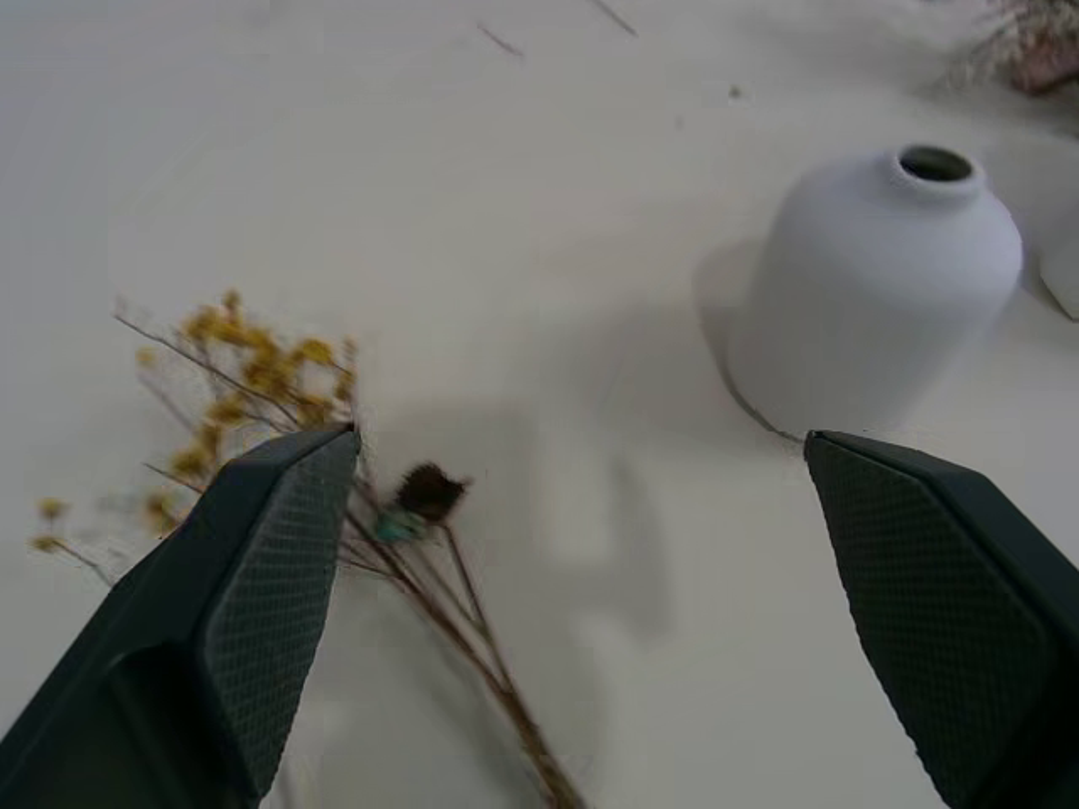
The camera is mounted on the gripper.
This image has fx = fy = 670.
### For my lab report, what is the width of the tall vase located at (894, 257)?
7.0 cm

